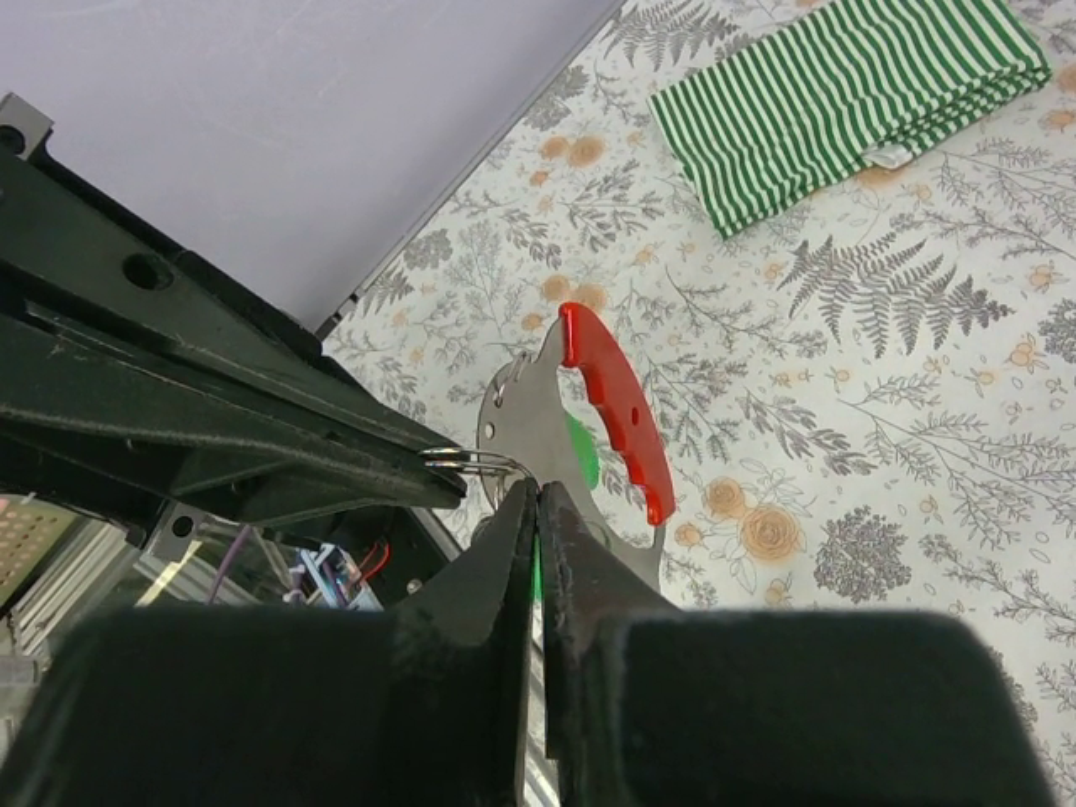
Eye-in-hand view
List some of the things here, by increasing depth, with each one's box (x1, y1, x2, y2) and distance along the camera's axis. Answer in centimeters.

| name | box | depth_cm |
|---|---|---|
| metal tool with red handle | [477, 303, 676, 590] | 16.3 |
| green striped cloth | [651, 0, 1051, 237] | 54.1 |

